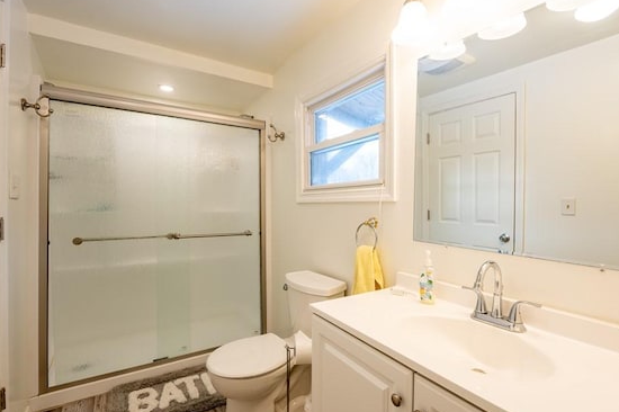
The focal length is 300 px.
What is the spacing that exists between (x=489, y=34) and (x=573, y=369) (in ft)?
3.45

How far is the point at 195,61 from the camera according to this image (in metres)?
2.21

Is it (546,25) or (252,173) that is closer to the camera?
(546,25)

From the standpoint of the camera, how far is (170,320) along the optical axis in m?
2.24

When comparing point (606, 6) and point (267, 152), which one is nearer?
point (606, 6)

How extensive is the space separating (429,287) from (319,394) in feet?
1.82

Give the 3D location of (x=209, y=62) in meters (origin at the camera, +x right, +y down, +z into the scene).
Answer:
(-0.72, -1.04, 2.26)

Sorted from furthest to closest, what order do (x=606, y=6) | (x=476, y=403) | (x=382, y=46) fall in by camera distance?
1. (x=382, y=46)
2. (x=606, y=6)
3. (x=476, y=403)

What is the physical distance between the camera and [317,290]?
61.4 inches

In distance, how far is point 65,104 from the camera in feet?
6.26

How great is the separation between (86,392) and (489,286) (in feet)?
7.66

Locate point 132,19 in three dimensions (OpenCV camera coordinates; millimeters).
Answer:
(-1011, -1065, 1814)

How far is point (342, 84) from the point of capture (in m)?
1.70

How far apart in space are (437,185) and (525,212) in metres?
0.34

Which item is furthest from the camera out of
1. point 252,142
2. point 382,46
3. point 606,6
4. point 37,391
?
point 252,142

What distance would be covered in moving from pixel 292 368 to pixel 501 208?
1228 millimetres

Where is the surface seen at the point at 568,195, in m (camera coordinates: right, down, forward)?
(0.74, -0.03, 0.83)

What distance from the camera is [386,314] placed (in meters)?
1.01

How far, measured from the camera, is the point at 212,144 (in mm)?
2387

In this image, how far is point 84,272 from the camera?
76.9 inches

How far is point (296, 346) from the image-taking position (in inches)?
59.0

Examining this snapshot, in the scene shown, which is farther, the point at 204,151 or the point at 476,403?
the point at 204,151

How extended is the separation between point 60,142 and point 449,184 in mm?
2186
